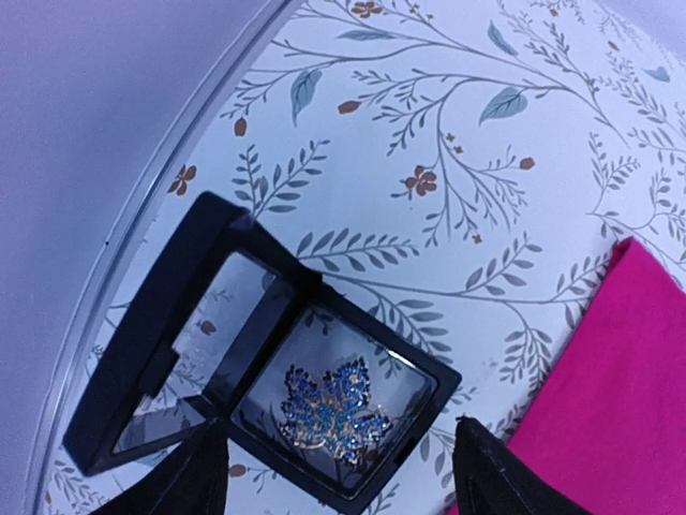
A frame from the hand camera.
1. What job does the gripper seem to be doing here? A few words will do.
Handling an open clear-panelled case
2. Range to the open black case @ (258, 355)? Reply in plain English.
The open black case @ (258, 355) sits about 13.1 cm away.
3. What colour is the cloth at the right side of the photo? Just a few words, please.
Bright pink or magenta
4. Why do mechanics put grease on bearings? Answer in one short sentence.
Grease reduces friction and wear between the moving parts.
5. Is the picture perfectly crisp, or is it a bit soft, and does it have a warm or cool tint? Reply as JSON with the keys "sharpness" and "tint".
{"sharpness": "a bit soft", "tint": "cool"}
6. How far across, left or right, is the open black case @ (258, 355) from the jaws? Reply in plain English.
It's 3.1 cm to the left.
